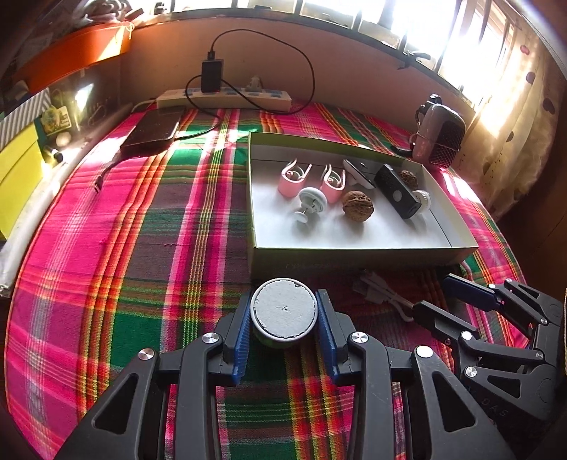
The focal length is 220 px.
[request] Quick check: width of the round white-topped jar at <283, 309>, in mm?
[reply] approx. 34 millimetres
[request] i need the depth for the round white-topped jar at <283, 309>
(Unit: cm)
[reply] approx. 10.2 centimetres
